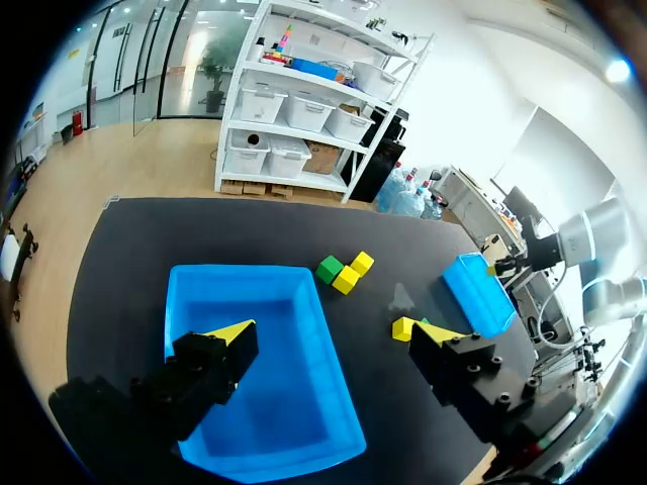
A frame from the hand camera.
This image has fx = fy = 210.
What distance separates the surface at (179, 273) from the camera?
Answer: 18.5 cm.
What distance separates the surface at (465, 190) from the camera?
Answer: 280.5 cm.
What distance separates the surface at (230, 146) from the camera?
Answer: 118.9 cm.
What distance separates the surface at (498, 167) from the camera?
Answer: 276.0 cm.
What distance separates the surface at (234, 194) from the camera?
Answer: 144.9 cm.
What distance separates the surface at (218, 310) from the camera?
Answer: 24.1 cm.
